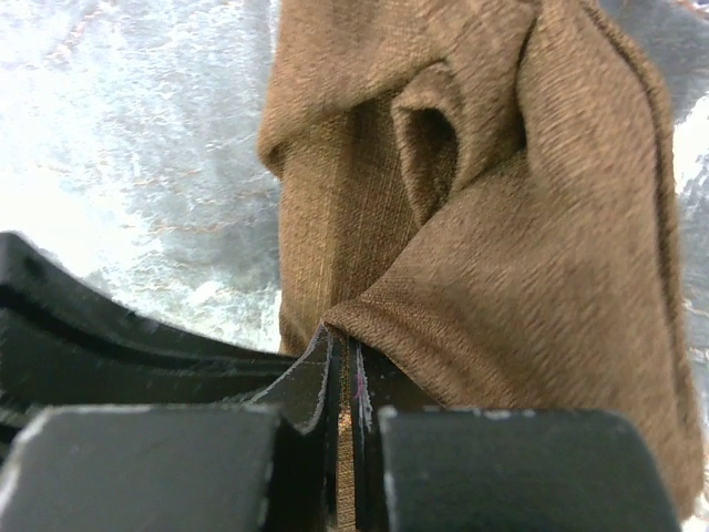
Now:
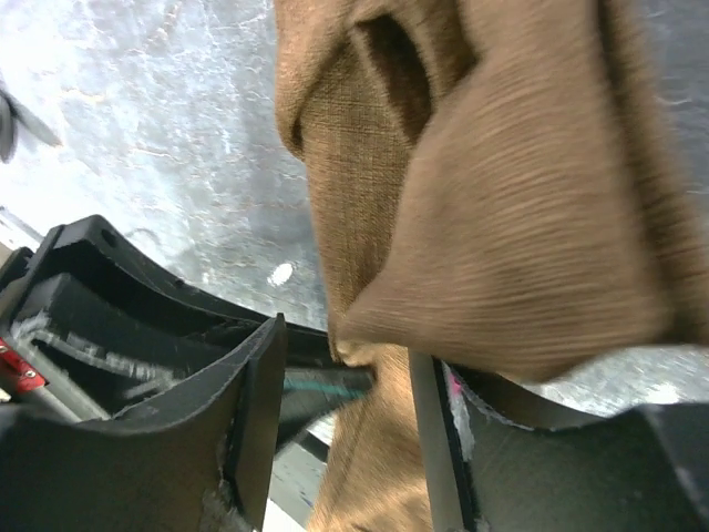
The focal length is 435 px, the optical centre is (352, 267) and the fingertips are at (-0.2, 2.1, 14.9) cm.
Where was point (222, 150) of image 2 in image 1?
[130, 172]
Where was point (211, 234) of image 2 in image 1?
[120, 256]
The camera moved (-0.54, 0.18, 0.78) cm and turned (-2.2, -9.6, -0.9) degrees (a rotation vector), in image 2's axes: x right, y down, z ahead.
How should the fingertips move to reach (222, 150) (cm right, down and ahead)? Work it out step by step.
In image 1: (130, 172)
Lens distortion: small
Corrected for the turn = (130, 172) rotated by (2.2, 9.6, 0.9) degrees = (215, 159)
Disparity in y = 159 - 150 = 9 px, too small to triangulate
Depth by eye ~ 19.8 cm
Right of the camera = (x - centre x) * depth / focal length = (222 - 352) * 19.8 / 435 = -5.9 cm
Down from the camera = (y - centre y) * depth / focal length = (150 - 267) * 19.8 / 435 = -5.3 cm
From the fingertips = (right, down, depth) - fingertips = (-5.9, -5.3, 19.8) - (-0.2, 2.1, 14.9) = (-5.7, -7.4, 4.9) cm
Would closing now pinch that exact spot? no
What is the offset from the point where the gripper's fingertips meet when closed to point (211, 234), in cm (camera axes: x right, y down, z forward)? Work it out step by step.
In image 1: (120, 256)
Lens distortion: small
Corrected for the turn = (120, 256) rotated by (2.2, 9.6, 0.9) degrees = (207, 238)
Disparity in x = 207 - 211 = -4 px, too small to triangulate
Depth by eye ~ 23.9 cm
Right of the camera = (x - centre x) * depth / focal length = (211 - 352) * 23.9 / 435 = -7.7 cm
Down from the camera = (y - centre y) * depth / focal length = (234 - 267) * 23.9 / 435 = -1.8 cm
From the fingertips = (right, down, depth) - fingertips = (-7.7, -1.8, 23.9) - (-0.2, 2.1, 14.9) = (-7.5, -3.9, 9.0) cm
Would closing now pinch that exact spot? no
